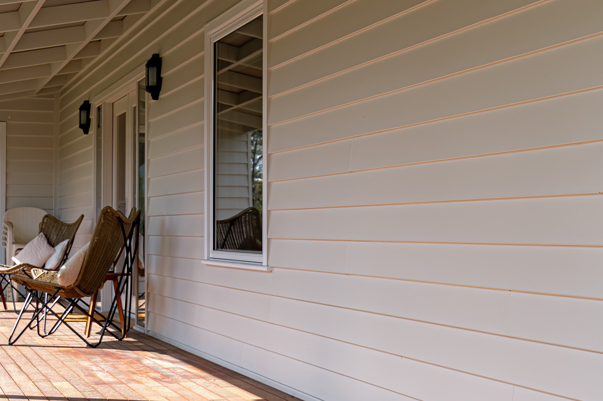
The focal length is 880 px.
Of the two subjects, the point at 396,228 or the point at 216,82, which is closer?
the point at 396,228

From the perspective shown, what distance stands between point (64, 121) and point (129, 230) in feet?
13.8

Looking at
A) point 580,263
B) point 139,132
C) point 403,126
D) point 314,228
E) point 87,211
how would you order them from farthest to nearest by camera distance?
point 87,211 → point 139,132 → point 314,228 → point 403,126 → point 580,263

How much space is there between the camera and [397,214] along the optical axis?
139 inches

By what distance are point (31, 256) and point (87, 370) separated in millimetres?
4093

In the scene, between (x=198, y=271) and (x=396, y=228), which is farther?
(x=198, y=271)

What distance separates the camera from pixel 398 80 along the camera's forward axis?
353cm

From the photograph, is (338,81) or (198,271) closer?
(338,81)

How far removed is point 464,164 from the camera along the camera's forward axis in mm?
3135

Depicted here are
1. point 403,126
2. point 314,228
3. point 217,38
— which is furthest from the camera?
point 217,38

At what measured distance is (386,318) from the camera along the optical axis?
3592 mm

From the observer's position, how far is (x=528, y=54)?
2.85 meters

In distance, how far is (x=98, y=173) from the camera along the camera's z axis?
859cm

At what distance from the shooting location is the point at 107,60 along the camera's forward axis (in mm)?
8280

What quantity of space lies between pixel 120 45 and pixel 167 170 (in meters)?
1.94

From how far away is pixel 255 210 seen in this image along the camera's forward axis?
193 inches

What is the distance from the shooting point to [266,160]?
4701mm

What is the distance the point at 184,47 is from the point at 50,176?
209 inches

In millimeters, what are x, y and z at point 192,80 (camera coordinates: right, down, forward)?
(-733, -799, 5810)

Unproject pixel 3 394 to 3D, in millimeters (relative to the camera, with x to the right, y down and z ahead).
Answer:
(-1513, 986, 4320)

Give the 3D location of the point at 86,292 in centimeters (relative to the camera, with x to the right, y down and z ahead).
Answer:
(-155, 66, 617)

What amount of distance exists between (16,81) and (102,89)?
115cm

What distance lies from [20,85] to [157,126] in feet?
11.6
